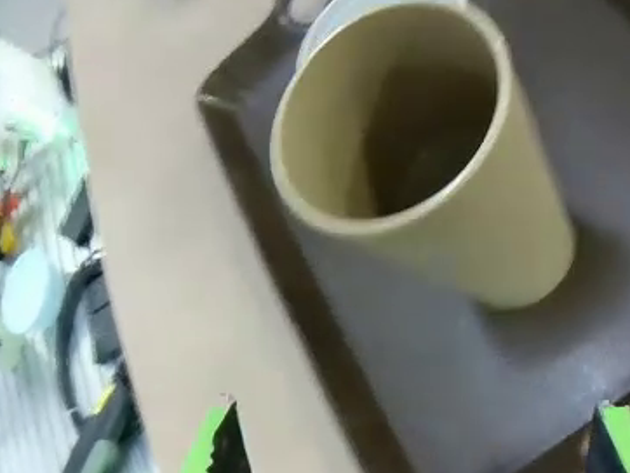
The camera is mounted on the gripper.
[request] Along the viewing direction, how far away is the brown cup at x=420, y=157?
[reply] 30.1cm
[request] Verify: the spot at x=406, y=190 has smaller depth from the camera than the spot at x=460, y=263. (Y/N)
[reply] N
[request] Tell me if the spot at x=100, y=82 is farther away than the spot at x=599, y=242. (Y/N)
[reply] Y
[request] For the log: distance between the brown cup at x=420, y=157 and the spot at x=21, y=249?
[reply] 79.9cm
